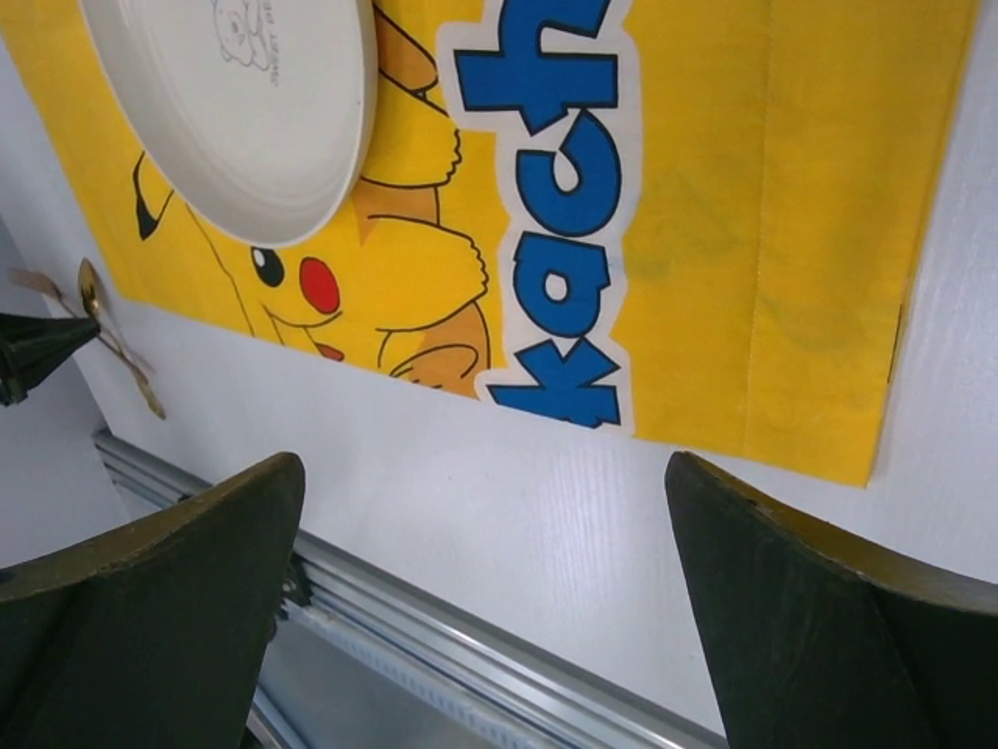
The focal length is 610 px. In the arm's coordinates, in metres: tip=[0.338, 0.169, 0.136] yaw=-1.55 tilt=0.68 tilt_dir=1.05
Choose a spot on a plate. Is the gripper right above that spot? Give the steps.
Plate: at (244, 94)
Where the gripper would land: (662, 302)
Offset right in the picture ≈ -0.226 m
Offset up in the picture ≈ 0.058 m
Picture right, in the arm's axes = (cos(yaw), sin(yaw)) = (cos(-1.55), sin(-1.55)) = (0.021, -1.000)
Picture up, in the arm's axes = (-sin(yaw), cos(yaw)) = (1.000, 0.021)
Move = offset right × picture right + offset up × picture up = -0.226 × (0.021, -1.000) + 0.058 × (1.000, 0.021) = (0.053, 0.227) m
New position = tip + move = (0.338, 0.169) + (0.053, 0.227) = (0.391, 0.396) m
Distance to move = √(0.053² + 0.227²) = 0.233 m
Lined up (within 0.02 m)? 0.233 ≥ 0.02, so no
